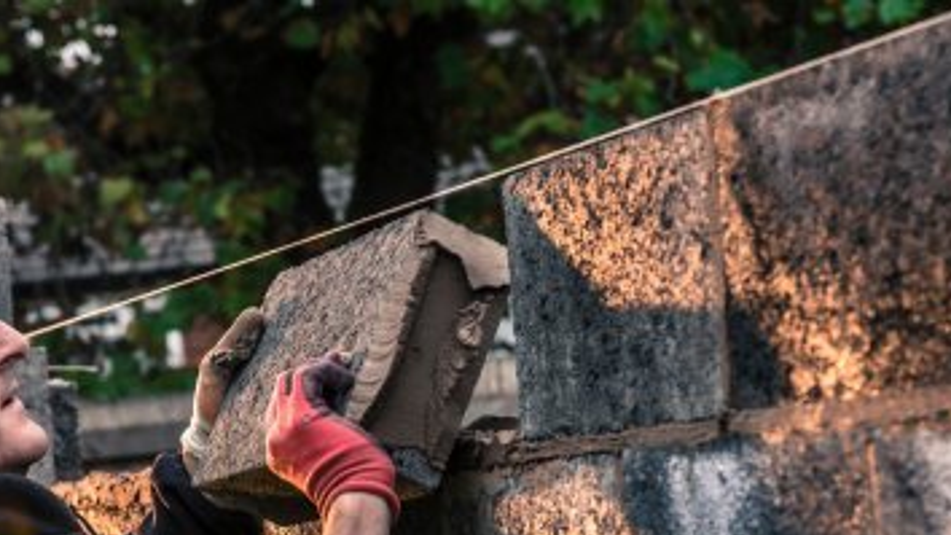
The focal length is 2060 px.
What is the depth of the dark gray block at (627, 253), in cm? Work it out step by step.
Edge pixels: (627, 134), (625, 429)
True size ≈ 33.6 cm
Apparent size = √((627 − 625)² + (429 − 134)²) = 295 px
Depth = focal length × true size / apparent size = 2060 × 33.6 / 295 = 234.6 cm
